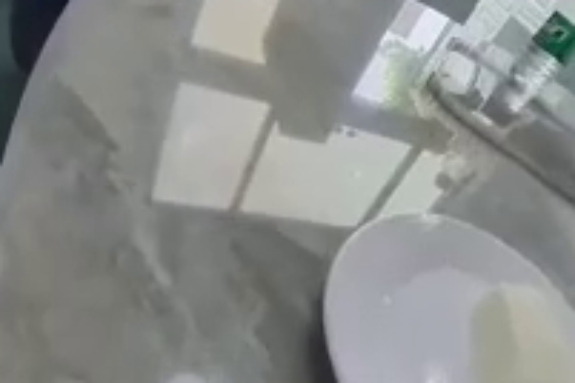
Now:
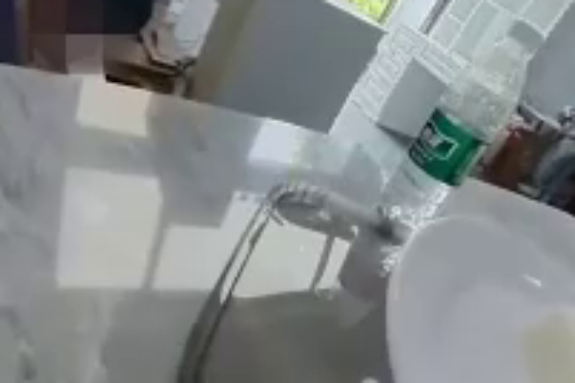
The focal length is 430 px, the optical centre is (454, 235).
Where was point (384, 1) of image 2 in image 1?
out of view
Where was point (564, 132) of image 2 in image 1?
out of view
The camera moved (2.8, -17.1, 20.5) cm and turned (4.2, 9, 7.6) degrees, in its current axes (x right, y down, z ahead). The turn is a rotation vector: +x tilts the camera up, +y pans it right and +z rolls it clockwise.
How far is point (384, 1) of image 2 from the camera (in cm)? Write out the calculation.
Match in image 1: out of view, so can't triangulate
Depth by eye ≈ 383.9 cm
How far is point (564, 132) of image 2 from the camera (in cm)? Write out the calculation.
Match in image 1: out of view, so can't triangulate
Depth by eye ≈ 390.8 cm
